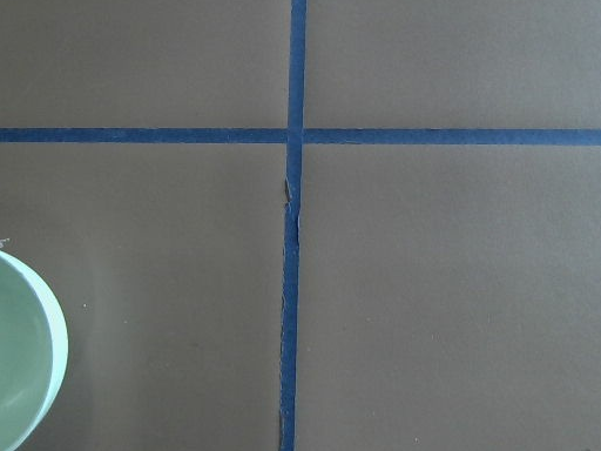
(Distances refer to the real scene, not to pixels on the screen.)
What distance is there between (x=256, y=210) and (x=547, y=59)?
21.0 cm

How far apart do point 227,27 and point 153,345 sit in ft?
0.717

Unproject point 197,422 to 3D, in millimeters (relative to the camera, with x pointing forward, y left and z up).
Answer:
(354, 67, -128)

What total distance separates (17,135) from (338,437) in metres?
0.296

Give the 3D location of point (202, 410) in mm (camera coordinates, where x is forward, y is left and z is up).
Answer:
(354, 64, -121)

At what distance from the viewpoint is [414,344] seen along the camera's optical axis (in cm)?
34.8

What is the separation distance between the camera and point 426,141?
35.2 cm

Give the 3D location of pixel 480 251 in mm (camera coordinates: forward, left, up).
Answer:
(348, -114, -17)

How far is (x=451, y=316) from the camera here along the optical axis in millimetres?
348

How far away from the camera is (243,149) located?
35.9 cm

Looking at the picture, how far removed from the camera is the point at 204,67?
362 mm

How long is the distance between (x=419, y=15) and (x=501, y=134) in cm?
9.4

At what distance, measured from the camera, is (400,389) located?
0.348 metres

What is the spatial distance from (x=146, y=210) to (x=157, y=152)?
40 millimetres

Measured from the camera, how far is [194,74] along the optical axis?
36.2 centimetres

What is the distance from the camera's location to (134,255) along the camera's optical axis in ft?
1.183

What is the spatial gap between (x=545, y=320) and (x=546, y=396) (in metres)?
0.047

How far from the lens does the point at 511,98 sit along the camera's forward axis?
0.351 meters
